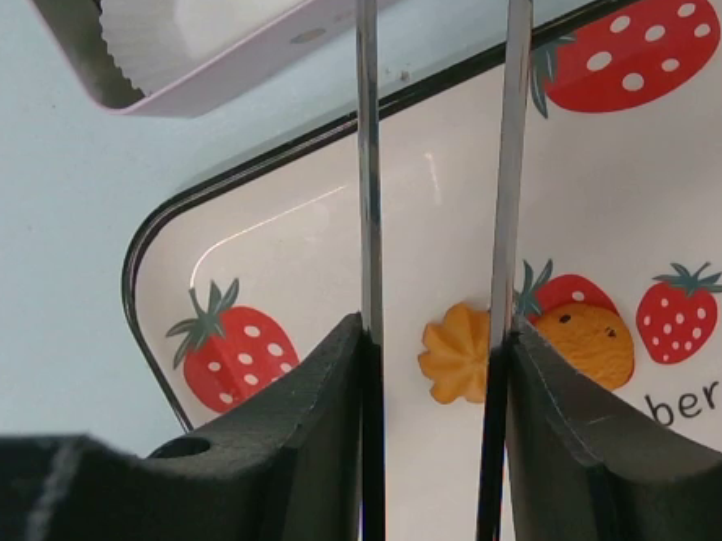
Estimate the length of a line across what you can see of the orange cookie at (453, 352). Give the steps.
Physical span ≈ 3.9 cm
Endpoints: (453, 306), (453, 400)
Span in the image = 400 - 306 = 94 px
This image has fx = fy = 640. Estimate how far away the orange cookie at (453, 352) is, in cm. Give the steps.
Distance from the camera = focal length · physical span / span in the image = 640 · 3.9 / 94 = 26.6 cm
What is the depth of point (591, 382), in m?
0.101
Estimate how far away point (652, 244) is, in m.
0.251
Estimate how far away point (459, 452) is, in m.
0.272
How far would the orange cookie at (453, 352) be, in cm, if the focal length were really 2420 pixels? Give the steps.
Distance from the camera = focal length · physical span / span in the image = 2420 · 3.9 / 94 = 100.4 cm
